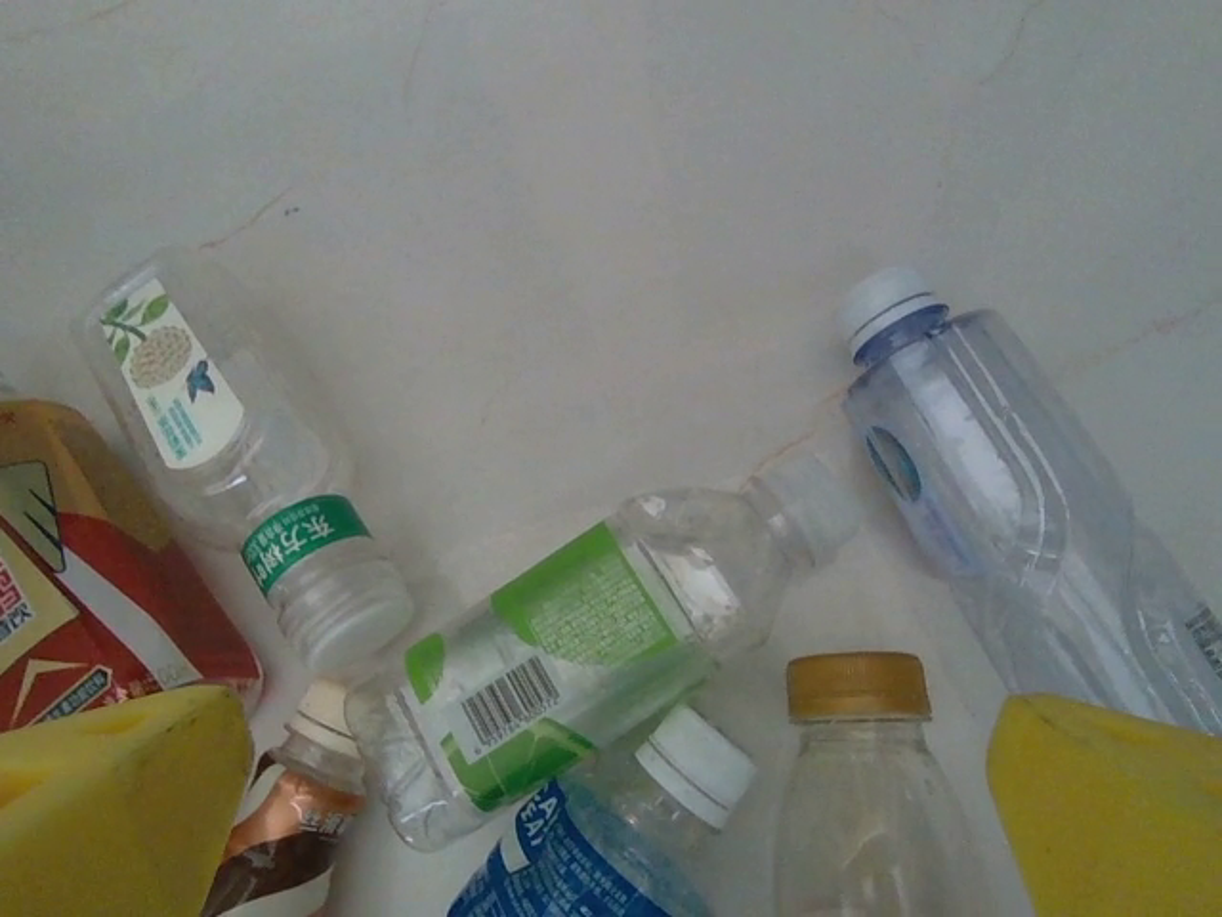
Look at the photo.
Which of the white-cap bottle at (604, 839) or the gold cap at (837, 686) does not have the other one to its right, from the camera's view?
the gold cap

If the image is split into two equal columns numbered 0 and 1 from the right, which holds the gold cap at (837, 686), column 0 or column 1?
column 0

